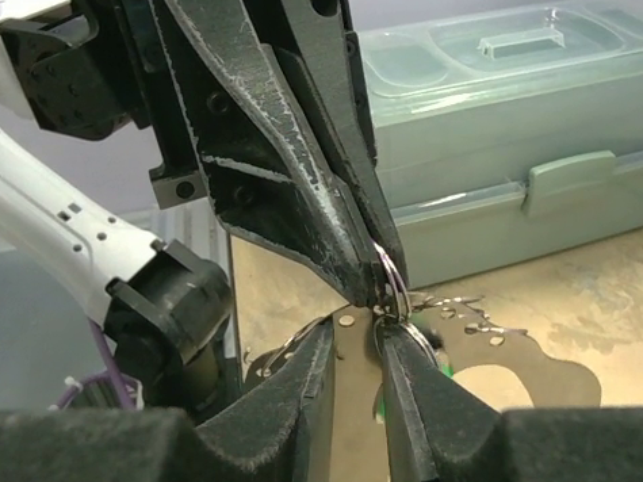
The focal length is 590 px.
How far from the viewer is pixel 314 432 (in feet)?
0.274

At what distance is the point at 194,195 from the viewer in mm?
204

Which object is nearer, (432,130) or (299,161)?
(299,161)

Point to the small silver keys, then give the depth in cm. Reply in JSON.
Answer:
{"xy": [400, 295], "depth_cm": 14.1}

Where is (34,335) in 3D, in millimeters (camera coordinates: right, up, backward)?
(-280, -92, -602)

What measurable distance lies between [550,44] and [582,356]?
30.2cm

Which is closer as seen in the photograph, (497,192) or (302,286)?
(497,192)

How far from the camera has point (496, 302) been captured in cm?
58.2

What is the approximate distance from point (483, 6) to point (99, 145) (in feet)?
1.574

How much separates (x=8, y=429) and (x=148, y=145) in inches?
28.71

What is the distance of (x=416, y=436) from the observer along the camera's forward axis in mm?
73

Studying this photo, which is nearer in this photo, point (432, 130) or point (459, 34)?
point (432, 130)

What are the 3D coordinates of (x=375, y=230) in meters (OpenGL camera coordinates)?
(0.014, 0.003, -0.147)

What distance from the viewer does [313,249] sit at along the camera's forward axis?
0.160 m

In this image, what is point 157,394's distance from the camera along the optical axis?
475mm

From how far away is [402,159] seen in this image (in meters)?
0.500

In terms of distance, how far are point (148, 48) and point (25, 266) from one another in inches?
23.14

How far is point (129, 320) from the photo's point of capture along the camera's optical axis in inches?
16.73
